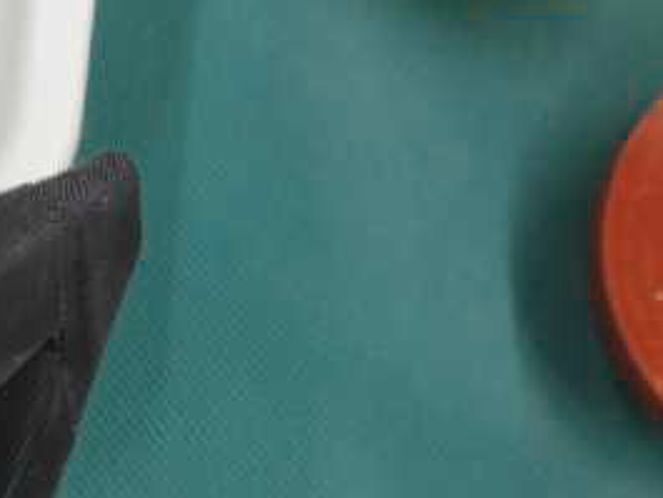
Need depth of the spot at pixel (6, 344) from the camera. Report lengths in centimeters. Answer: 12.4cm or so.
Between the spot at pixel (143, 163) and the spot at pixel (11, 28), how far is it? Report lengths in centimeters. Answer: The distance is about 3.8cm.
Taking the spot at pixel (23, 464) as the closer one, how much farther is the spot at pixel (391, 316)? Report lengths in centimeters. Answer: That's about 14.2cm.
Estimate the distance that separates the spot at pixel (624, 249) and the spot at pixel (23, 464). Report lengths in centimeters. Answer: Straight line: 14.9cm.
